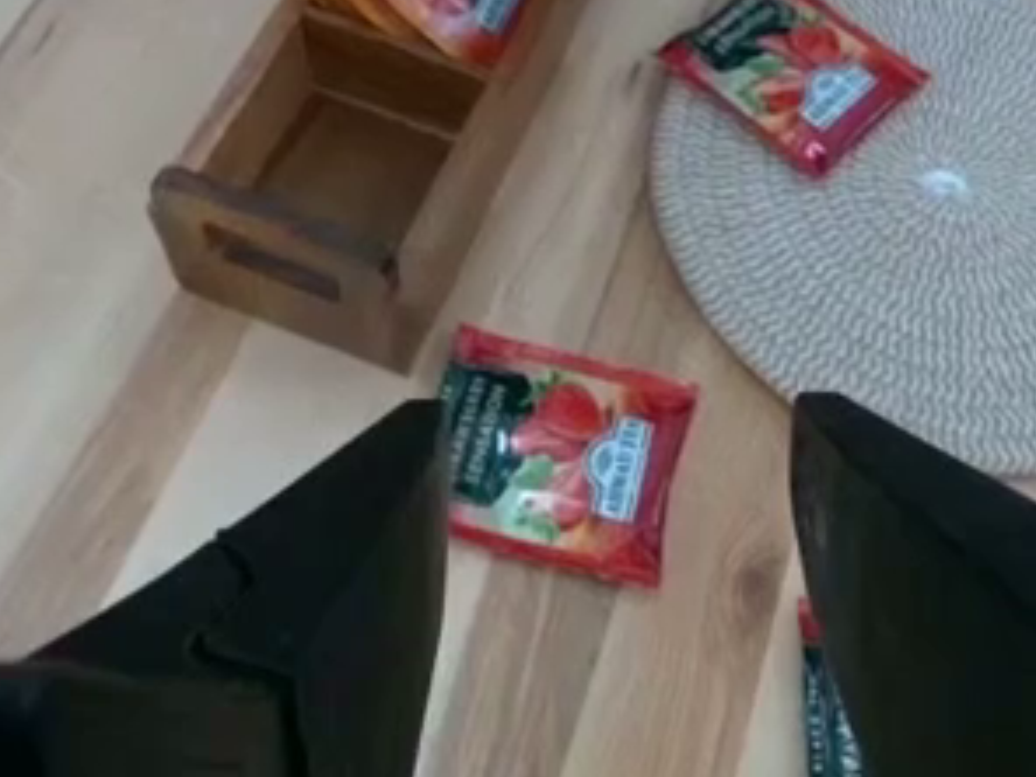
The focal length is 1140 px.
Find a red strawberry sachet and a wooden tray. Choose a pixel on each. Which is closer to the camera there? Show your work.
Red strawberry sachet: at (561, 421), depth ~ 33.6 cm
Wooden tray: at (288, 173), depth ~ 37.1 cm
Depths: 33.6 < 37.1
Closer: red strawberry sachet
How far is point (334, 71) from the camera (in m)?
0.370
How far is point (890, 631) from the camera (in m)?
0.083
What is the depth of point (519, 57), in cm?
34.8
